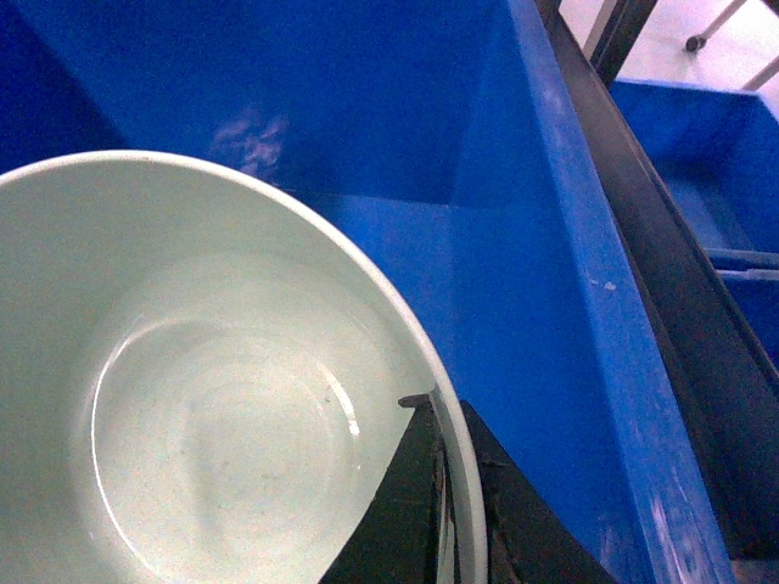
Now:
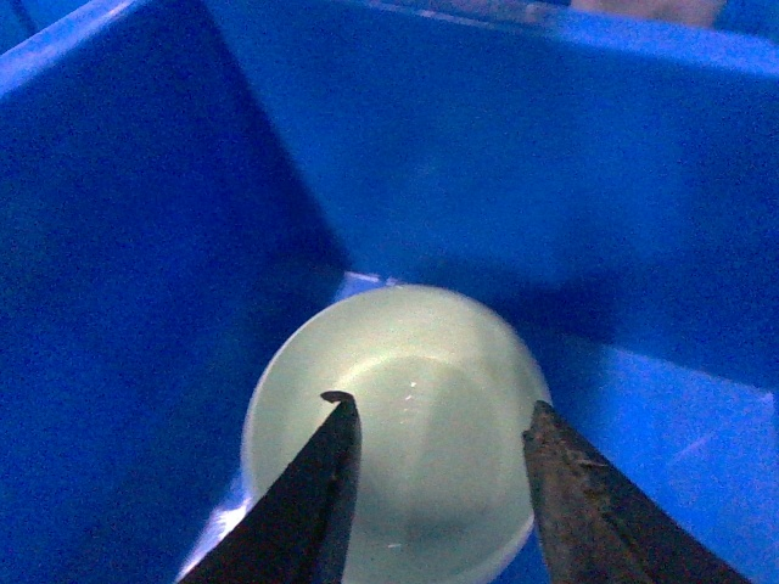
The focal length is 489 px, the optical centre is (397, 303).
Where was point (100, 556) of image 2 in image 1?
out of view
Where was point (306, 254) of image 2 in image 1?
hidden
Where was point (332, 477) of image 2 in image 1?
on the gripper
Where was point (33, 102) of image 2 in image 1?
out of view
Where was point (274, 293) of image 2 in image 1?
hidden
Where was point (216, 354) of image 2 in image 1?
hidden
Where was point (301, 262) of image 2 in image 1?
hidden
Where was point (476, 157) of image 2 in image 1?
[218, 63]
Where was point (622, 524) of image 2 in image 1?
on the gripper
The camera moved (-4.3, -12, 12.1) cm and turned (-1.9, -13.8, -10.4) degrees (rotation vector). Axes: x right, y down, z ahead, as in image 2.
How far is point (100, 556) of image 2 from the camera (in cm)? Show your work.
Same point in image 1: out of view, so can't triangulate
Depth by eye ~ 22.2 cm
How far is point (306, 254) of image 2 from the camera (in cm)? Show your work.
Same point in image 1: hidden, so can't triangulate
Depth by eye ~ 31.3 cm
